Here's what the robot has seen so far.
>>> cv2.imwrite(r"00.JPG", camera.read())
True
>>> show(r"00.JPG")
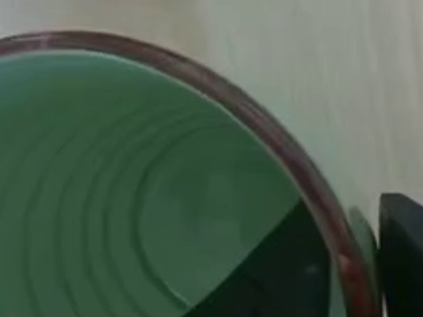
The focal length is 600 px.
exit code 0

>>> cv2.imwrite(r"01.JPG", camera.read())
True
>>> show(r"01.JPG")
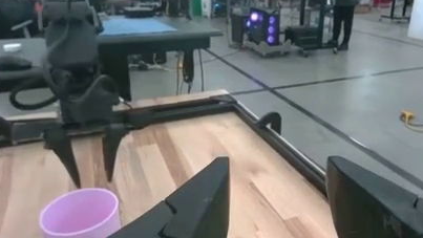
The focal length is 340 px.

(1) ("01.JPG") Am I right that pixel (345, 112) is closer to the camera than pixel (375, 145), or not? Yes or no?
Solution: No
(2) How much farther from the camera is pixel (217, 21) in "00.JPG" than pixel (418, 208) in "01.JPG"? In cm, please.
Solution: 12 centimetres
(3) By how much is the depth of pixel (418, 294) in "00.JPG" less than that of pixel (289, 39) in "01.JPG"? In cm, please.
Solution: 480 centimetres
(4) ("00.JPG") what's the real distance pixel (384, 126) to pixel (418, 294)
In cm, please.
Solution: 10 centimetres
